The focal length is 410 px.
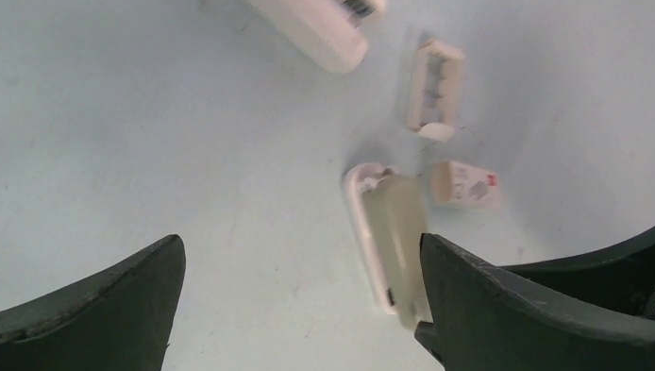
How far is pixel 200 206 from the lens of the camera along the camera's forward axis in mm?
205

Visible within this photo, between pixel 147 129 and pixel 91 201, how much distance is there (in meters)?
0.04

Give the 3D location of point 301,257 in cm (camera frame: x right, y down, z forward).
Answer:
(-1.6, 4.3, 24.1)

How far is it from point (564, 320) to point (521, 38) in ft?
1.10

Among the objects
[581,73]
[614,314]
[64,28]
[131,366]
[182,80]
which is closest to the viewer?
[614,314]

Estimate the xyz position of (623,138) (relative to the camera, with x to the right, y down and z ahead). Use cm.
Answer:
(33.0, -5.2, 46.9)

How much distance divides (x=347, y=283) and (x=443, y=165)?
107mm

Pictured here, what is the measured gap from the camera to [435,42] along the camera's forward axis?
0.887 ft

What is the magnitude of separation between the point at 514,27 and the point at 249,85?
245 millimetres

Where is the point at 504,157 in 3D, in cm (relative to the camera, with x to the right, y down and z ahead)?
(14.7, -2.3, 34.7)

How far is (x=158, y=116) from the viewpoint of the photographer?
0.623ft

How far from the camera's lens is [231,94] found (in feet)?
0.69

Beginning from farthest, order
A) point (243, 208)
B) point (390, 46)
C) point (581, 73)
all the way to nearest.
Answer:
point (581, 73)
point (390, 46)
point (243, 208)

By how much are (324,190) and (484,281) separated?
0.15 m

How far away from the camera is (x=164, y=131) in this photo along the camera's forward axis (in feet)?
0.63

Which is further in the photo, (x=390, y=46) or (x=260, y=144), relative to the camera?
(x=390, y=46)

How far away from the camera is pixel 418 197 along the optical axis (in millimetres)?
242

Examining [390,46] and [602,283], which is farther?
[390,46]

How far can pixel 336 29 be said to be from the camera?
0.21m

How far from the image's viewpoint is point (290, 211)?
23.5cm

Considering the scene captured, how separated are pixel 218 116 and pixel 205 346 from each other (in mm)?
122

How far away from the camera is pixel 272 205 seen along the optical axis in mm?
228

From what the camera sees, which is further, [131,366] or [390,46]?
[390,46]
